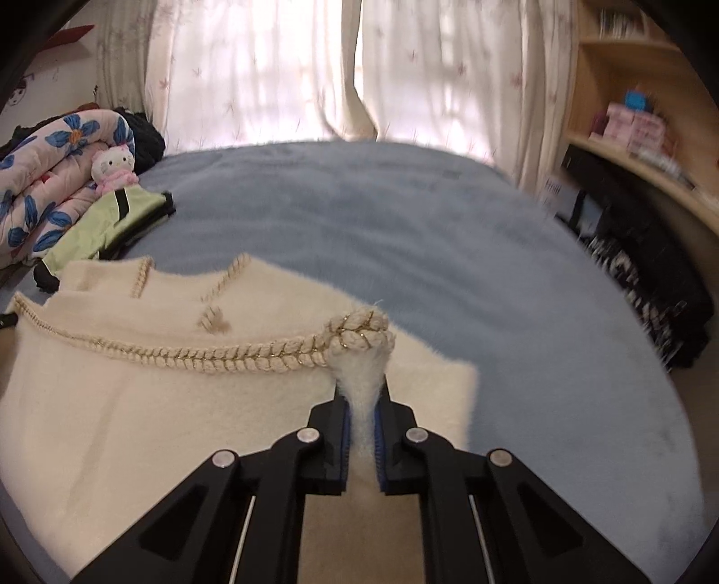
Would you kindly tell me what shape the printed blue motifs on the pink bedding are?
Flower-shaped
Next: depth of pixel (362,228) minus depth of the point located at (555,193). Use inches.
-17.6
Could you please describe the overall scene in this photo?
A black two-jawed gripper is pinching the edge of a cream, fuzzy garment with braided trim, which is lying on a blue-grey bed. A floral bedspread or quilt, a small plush toy and a green and black item are piled on the left. Light curtains hang across a bright window at the back, and there is wooden shelving on the right.
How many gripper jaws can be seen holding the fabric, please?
Two
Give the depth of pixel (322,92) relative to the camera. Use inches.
32.1
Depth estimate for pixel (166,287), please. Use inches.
10.8
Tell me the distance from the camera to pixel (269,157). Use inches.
28.0
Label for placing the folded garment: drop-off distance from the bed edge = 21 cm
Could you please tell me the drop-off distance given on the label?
21 cm
